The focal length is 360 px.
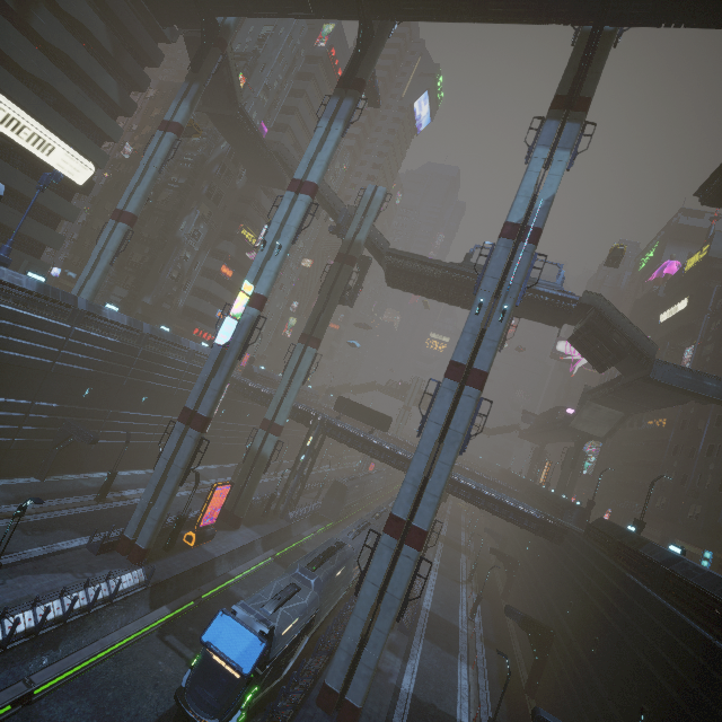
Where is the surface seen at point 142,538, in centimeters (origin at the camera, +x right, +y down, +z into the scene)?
(-1396, 1137, 2309)

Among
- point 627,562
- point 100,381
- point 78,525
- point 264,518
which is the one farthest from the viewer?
point 264,518

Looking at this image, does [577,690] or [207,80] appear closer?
[577,690]

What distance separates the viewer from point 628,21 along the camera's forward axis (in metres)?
20.9

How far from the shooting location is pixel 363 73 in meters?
27.0

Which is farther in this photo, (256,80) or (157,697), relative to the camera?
(256,80)

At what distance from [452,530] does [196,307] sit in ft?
192

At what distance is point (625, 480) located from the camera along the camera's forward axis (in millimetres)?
52625

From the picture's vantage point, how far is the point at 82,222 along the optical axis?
50719 millimetres

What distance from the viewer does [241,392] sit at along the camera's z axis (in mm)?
44312

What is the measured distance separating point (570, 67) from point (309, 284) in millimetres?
59803

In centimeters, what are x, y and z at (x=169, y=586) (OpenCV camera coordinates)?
(-1222, 1439, 2308)

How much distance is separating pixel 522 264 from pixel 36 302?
31576 mm

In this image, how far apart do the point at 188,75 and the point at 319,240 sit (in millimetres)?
46827

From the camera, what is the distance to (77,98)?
31.7m

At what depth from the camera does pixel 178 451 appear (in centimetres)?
2384

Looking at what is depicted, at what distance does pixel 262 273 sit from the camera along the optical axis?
83.0ft

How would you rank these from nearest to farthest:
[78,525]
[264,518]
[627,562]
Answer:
[627,562], [78,525], [264,518]

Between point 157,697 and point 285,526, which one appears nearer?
point 157,697

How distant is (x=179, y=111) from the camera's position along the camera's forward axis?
31.7 metres

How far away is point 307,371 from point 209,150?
33002mm

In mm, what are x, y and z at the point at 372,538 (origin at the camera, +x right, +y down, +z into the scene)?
(1138, 17073, 34688)

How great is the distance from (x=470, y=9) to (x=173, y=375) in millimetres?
38054
